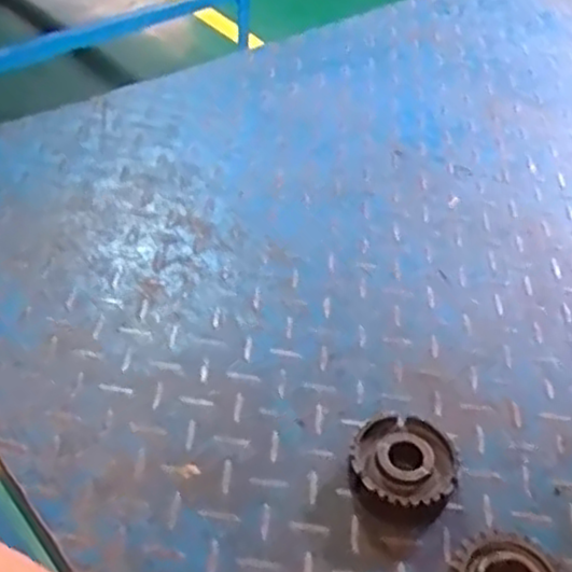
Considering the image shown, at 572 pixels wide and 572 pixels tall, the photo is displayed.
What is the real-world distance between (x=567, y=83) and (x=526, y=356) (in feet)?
1.49

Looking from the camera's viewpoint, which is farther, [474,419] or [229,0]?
[229,0]

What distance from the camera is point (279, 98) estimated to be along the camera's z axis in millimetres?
884

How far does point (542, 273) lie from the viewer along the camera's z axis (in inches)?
26.98

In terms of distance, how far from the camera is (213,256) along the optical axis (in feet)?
2.17

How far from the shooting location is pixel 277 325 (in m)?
0.60

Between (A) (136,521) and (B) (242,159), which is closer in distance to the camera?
(A) (136,521)

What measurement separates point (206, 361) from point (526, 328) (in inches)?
10.18

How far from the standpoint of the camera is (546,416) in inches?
21.80

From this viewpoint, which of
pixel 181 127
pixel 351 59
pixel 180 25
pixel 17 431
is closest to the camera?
pixel 17 431

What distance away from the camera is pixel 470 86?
3.083ft

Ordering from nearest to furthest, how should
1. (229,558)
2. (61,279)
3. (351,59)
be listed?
(229,558), (61,279), (351,59)

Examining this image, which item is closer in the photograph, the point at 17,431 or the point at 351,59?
the point at 17,431

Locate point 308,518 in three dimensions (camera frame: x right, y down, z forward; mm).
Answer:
(14, 144, 484)

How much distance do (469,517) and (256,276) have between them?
26.0 centimetres

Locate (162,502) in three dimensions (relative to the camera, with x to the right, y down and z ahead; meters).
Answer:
(-0.076, 0.133, 0.484)

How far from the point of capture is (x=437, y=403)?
553 millimetres

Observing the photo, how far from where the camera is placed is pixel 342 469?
511mm

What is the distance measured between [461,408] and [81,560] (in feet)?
0.88

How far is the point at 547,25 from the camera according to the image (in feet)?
3.42

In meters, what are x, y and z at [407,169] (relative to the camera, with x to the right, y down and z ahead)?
(0.123, -0.118, 0.790)

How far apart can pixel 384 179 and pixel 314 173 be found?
8.3 cm

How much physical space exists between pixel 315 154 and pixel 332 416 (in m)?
0.38
